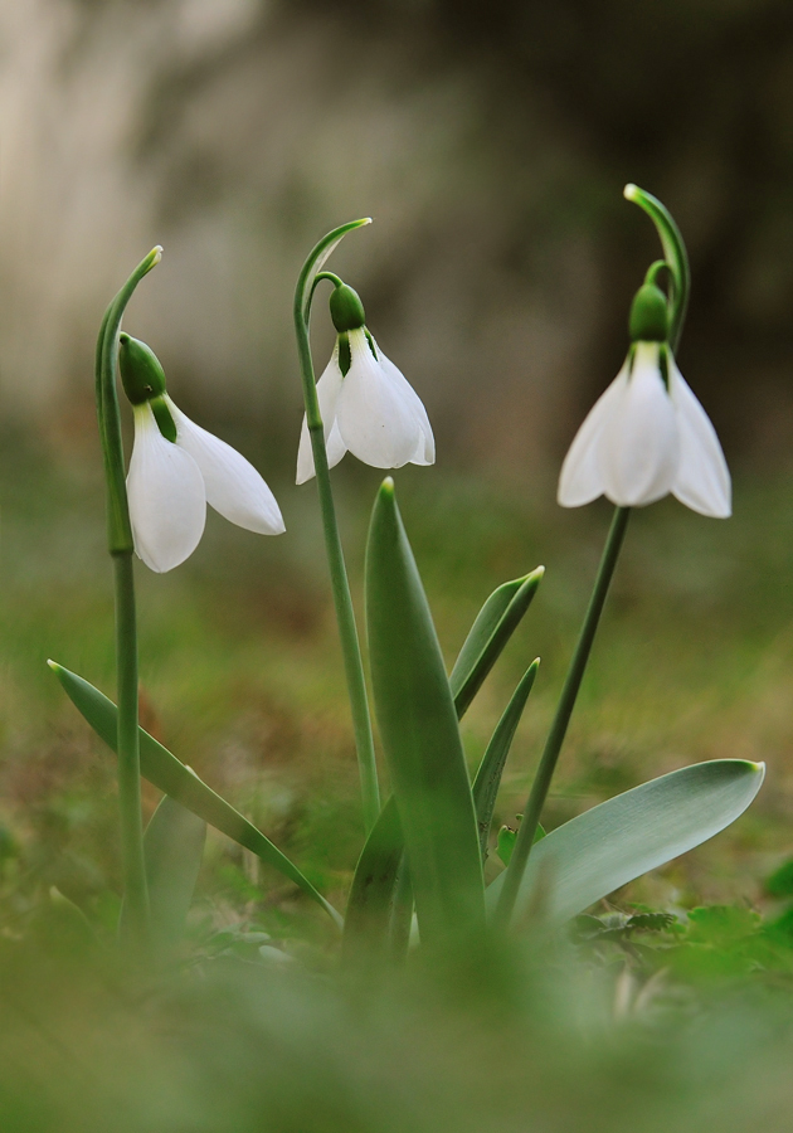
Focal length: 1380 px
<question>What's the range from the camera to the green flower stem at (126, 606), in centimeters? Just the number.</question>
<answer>20</answer>
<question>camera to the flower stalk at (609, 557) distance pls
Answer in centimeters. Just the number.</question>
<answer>19</answer>
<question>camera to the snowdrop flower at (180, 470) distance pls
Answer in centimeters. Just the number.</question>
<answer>21</answer>
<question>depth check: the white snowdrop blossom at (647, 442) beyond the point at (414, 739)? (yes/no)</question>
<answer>no</answer>
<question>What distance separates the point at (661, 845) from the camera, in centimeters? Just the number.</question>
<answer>22</answer>
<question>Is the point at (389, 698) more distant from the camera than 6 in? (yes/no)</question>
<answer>yes</answer>
